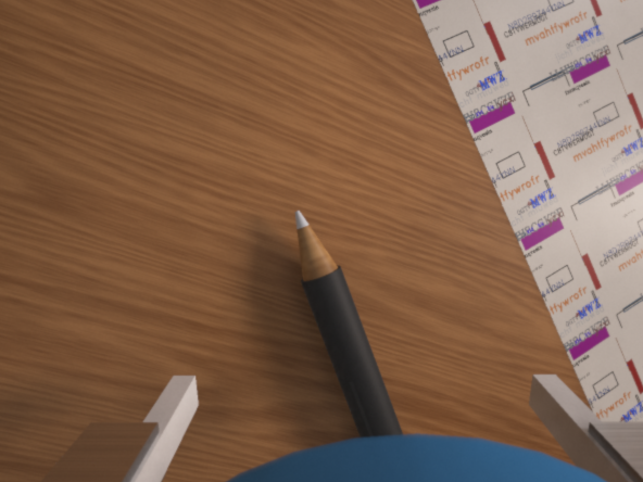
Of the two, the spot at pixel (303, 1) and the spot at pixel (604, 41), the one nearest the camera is the spot at pixel (303, 1).
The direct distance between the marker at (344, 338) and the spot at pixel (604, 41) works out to 7.1 inches.
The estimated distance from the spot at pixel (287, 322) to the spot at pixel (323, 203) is 1.9 inches.
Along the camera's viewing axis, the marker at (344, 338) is 5.3 inches out.
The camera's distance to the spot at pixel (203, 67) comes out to 5.5 inches.
